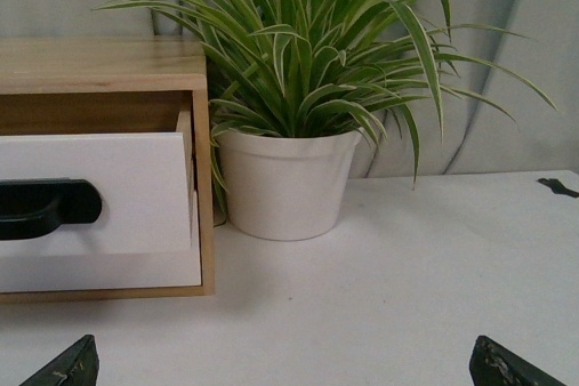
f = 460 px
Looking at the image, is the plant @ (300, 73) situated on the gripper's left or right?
Looks like right.
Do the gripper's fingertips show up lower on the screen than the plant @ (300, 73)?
Yes.
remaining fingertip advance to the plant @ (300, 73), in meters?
0.389 m ahead.
